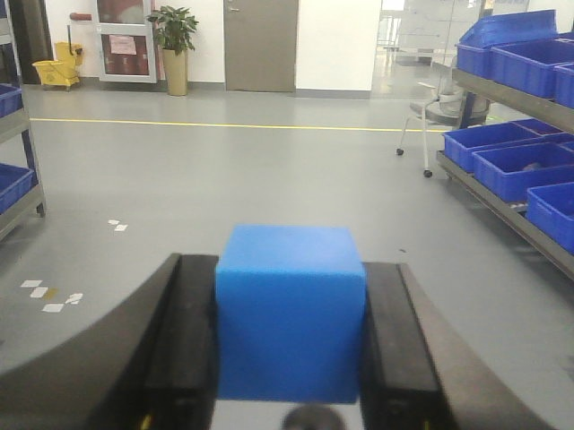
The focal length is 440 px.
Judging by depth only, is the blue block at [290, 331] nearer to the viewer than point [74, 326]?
yep
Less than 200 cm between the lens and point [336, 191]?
nope
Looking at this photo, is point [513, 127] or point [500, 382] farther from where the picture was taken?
point [513, 127]
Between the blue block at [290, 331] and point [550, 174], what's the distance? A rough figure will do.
240 cm
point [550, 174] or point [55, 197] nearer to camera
point [550, 174]
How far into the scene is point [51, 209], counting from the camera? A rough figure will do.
246 cm
